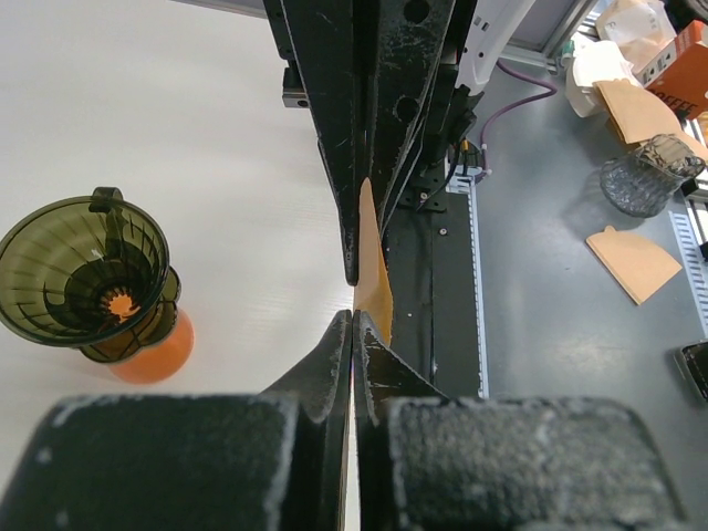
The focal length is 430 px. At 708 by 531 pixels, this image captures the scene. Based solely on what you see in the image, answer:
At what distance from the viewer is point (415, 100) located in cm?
14.7

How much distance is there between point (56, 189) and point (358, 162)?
502mm

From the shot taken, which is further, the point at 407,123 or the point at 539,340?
the point at 539,340

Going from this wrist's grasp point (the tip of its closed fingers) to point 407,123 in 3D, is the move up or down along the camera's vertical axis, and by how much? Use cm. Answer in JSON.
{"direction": "up", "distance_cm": 6.9}

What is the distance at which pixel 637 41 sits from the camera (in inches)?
30.30

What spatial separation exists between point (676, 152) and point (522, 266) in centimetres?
28.7

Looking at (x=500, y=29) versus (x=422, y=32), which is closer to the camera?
(x=422, y=32)

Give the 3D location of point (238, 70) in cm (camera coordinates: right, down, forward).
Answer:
(-17.8, -29.5, 63.9)

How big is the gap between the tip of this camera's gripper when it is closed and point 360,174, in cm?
5.6

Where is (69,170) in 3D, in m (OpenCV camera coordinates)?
(-0.352, -0.119, 0.522)

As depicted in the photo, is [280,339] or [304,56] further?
[280,339]

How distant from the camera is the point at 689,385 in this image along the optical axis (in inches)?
22.07

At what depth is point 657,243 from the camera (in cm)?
65.3

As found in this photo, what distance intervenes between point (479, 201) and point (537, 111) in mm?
239

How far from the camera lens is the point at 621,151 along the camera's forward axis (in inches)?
28.51

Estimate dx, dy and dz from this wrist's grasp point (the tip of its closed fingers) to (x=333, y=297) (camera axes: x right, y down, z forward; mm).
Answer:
(-27, 16, 370)

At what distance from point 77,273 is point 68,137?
320 mm

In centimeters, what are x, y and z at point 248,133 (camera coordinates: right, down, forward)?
(-15.1, -18.7, 59.4)

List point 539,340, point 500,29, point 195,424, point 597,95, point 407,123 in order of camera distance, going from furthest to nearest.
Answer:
point 597,95 > point 539,340 > point 500,29 > point 407,123 > point 195,424

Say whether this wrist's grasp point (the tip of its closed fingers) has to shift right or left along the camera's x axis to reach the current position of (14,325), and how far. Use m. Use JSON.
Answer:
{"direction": "left", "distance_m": 0.203}

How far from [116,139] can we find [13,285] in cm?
34.2

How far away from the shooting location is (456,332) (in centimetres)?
52.7

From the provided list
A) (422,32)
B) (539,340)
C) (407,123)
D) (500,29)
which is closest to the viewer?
(422,32)

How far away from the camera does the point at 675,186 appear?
61.8 centimetres

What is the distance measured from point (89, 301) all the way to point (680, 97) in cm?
93.5

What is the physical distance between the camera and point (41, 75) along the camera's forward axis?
1.875 feet

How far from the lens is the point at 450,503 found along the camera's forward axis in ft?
0.097
